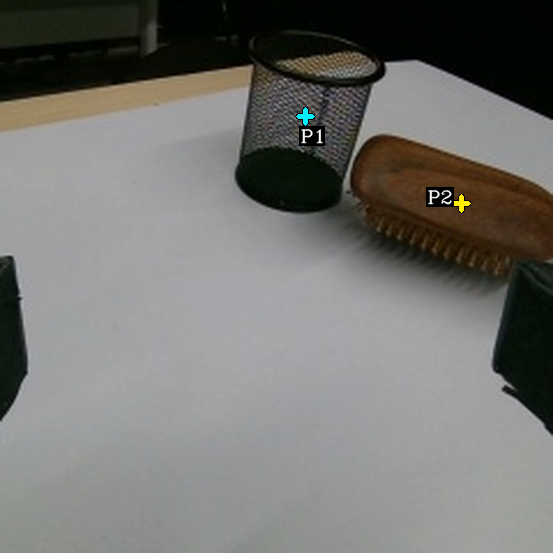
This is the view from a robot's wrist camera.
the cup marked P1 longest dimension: 13 cm
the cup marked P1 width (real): 8 cm
